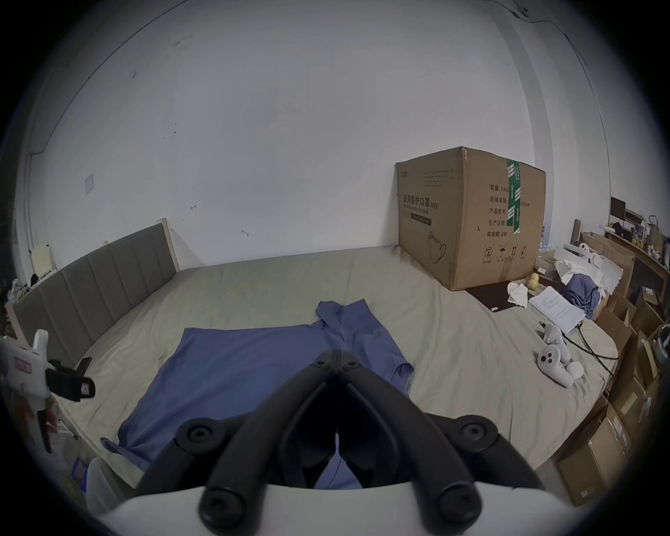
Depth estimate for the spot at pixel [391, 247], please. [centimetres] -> Estimated at 113 centimetres.
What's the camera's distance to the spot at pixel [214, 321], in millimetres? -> That's 565 millimetres.
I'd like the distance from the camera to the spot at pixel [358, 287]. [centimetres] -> It's about 72 centimetres away.
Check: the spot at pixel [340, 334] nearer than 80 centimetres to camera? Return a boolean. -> true
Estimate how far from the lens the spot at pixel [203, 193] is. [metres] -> 0.98 metres.
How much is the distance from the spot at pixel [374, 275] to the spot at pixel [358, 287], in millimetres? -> About 113 millimetres apart.
